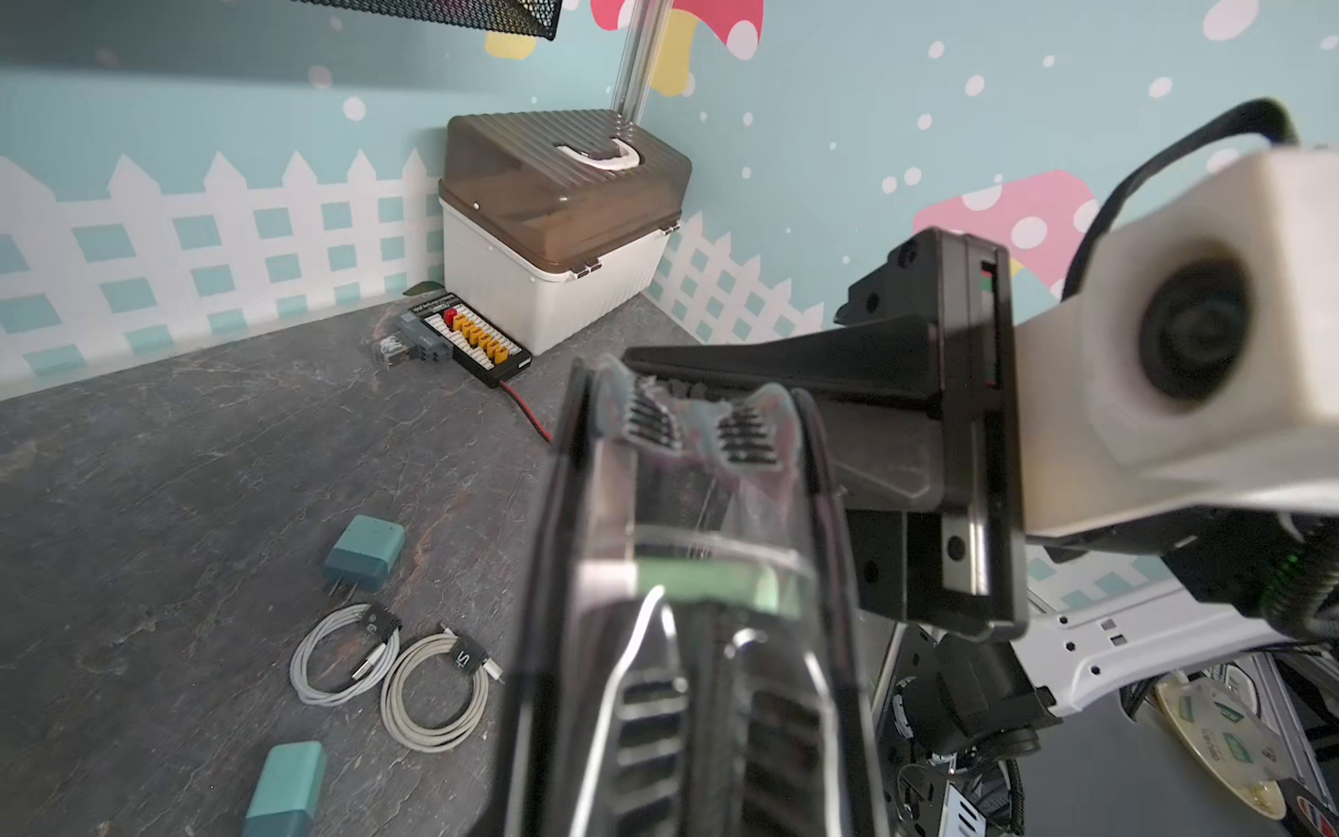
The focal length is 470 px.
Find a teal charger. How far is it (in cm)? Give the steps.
Position in the image: (363, 552)
Opposite edges: (337, 540), (394, 566)
Size in the image = sqrt((394 - 337)^2 + (566 - 540)^2) = 63 px
Actual size: about 4.8 cm
Distance from the camera = focal length * actual size / size in the image = 470 * 4.8 / 63 = 35.8 cm
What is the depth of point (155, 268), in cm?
43.5
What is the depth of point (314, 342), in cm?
51.4
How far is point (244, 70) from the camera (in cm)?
40.3
